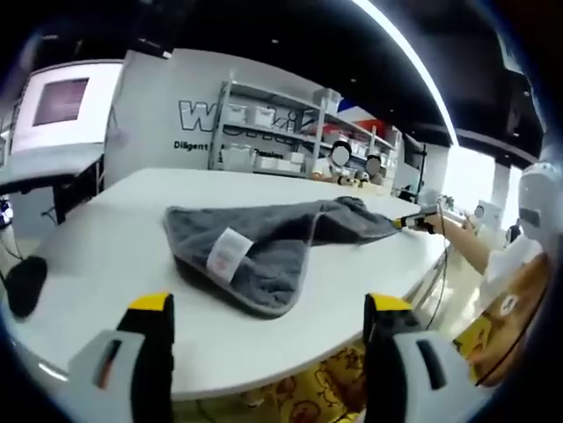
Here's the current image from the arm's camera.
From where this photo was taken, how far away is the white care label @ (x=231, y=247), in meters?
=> 0.165 m
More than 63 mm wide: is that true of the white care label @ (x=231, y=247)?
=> no
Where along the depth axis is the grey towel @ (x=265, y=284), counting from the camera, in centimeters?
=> 17.8 cm
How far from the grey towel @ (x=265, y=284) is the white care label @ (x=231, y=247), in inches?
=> 2.1 in
